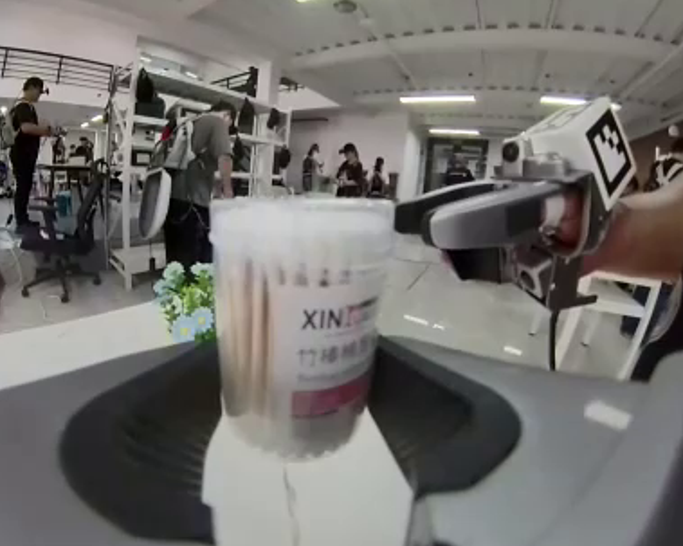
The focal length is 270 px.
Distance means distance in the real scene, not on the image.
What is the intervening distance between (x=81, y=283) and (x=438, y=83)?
5667 mm

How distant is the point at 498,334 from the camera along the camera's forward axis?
2.25 m

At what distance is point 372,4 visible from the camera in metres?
1.92

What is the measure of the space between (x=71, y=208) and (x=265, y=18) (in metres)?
3.70

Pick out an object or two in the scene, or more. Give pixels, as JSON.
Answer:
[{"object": "cotton swab container", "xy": [300, 330]}]

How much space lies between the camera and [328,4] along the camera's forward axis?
6.307 ft

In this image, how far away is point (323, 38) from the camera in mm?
2671

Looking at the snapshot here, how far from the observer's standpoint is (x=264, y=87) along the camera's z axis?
3.14 meters

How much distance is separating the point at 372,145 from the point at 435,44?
121.05 inches

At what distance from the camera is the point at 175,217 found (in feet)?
4.84

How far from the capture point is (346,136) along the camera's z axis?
542.1 cm

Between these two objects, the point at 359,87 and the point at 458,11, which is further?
the point at 359,87

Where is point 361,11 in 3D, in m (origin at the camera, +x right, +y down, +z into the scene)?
(0.299, -2.269, 1.750)

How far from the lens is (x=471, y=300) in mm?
2908

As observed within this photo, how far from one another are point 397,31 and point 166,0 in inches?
103.77

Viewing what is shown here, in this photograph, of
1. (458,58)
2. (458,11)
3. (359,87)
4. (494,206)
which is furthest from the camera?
(359,87)

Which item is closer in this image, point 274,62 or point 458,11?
point 458,11

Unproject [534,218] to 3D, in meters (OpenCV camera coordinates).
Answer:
(0.133, -0.030, 0.171)
